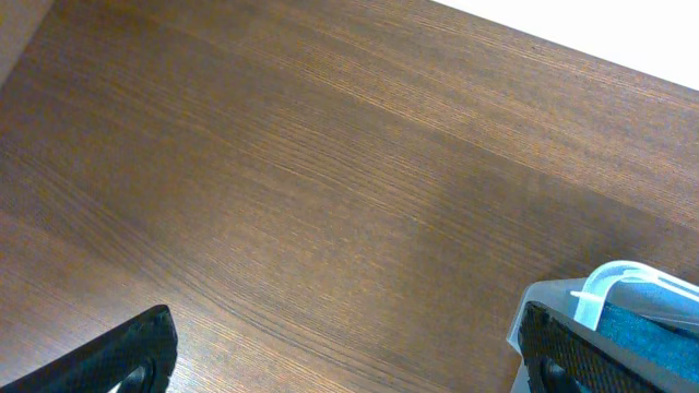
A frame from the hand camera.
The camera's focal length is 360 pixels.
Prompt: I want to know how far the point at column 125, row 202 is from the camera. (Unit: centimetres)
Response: about 39.6 centimetres

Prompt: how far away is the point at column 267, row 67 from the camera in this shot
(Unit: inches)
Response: about 16.3 inches

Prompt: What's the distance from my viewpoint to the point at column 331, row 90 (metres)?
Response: about 0.405 metres

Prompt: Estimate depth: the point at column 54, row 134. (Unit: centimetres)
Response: about 41.6 centimetres

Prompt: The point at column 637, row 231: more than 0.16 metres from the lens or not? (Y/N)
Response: Y

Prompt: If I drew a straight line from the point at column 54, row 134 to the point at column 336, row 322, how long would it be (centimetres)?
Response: about 39.8 centimetres

